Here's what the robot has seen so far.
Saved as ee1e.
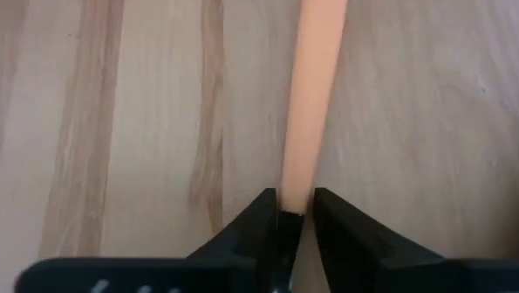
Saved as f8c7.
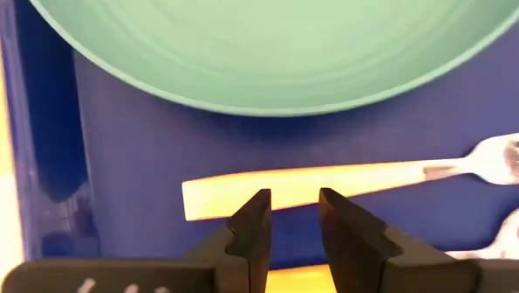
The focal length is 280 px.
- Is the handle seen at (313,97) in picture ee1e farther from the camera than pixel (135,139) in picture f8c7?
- No
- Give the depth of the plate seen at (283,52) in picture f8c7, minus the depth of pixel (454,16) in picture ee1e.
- 3.5 centimetres
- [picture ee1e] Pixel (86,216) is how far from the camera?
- 9.4 centimetres
